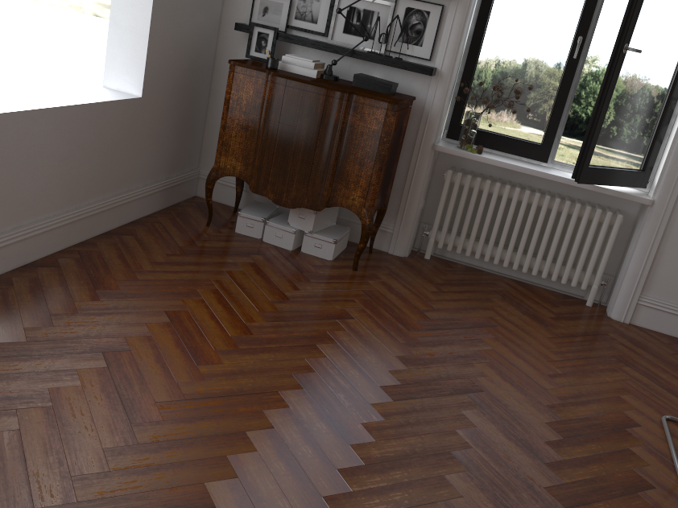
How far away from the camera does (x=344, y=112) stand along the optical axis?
467 cm

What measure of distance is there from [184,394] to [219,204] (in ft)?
9.49

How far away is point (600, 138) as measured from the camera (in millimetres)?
4719

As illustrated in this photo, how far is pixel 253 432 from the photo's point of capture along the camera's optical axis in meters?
2.95

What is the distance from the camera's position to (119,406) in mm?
2915

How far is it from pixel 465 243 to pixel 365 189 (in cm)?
115

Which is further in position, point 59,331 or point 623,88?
point 623,88

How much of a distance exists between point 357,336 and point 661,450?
1638mm

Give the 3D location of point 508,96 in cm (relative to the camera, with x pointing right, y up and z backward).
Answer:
(125, 116, -528)

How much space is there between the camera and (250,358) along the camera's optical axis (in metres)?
3.52

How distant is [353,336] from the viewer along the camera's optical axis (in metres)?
4.00

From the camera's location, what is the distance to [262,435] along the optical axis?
294cm

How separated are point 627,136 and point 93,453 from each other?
3.94m

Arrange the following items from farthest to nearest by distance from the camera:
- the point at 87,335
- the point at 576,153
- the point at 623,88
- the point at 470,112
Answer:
the point at 576,153
the point at 470,112
the point at 623,88
the point at 87,335

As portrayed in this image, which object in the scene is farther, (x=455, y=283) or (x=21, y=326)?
(x=455, y=283)

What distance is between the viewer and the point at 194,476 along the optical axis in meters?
2.61

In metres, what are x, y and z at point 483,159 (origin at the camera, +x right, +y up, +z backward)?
(1.04, 0.68, -5.14)

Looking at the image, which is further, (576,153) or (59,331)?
(576,153)

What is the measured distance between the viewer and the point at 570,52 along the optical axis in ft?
16.6

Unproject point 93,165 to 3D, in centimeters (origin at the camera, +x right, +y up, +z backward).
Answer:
(-152, 55, -437)

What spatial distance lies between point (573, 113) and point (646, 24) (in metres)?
3.61

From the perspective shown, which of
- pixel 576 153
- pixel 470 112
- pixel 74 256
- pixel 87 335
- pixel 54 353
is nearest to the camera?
pixel 54 353

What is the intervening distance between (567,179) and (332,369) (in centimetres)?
242
